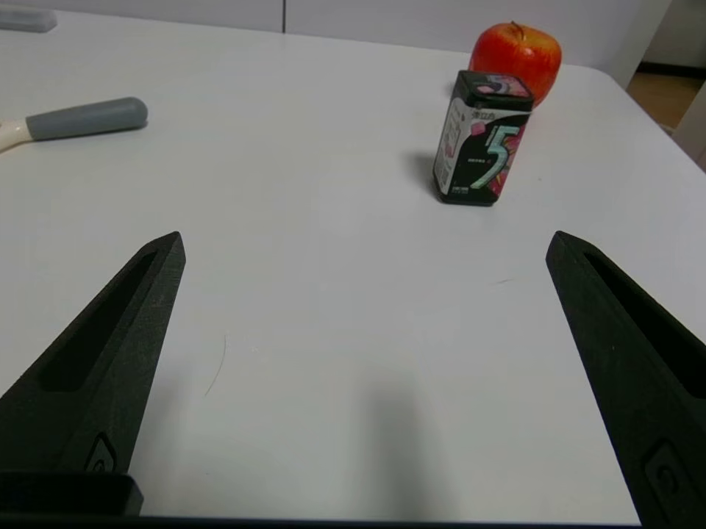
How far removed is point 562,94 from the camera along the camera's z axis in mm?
549

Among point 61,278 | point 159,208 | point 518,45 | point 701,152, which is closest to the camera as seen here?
point 61,278

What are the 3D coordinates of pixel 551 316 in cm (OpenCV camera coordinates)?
(11.3, 3.0, 28.1)

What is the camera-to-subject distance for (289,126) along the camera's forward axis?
41.5 cm

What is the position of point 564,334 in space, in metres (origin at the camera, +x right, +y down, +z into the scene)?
(0.116, 0.039, 0.271)

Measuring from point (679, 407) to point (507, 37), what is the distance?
428 millimetres

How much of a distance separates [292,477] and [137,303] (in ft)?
0.407

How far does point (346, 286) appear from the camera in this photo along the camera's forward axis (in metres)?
0.277

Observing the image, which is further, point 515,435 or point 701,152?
point 701,152

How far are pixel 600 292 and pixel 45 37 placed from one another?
62.8cm

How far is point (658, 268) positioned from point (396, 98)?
0.281 meters

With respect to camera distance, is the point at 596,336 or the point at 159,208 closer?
the point at 596,336

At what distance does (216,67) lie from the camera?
1.631ft

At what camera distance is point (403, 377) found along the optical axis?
0.772 ft

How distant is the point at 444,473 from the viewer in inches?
7.95

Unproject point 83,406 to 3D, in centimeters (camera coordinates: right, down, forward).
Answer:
(-4.3, 2.3, 7.3)

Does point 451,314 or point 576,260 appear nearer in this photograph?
point 576,260

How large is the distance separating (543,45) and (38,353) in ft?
1.469

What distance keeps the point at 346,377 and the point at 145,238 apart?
0.502ft

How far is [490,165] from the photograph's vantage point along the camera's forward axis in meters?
0.329

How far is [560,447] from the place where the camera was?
21.9cm

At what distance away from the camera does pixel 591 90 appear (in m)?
0.572

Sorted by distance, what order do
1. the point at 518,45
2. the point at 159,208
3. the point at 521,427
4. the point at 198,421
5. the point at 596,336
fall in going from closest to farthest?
the point at 596,336 < the point at 198,421 < the point at 521,427 < the point at 159,208 < the point at 518,45
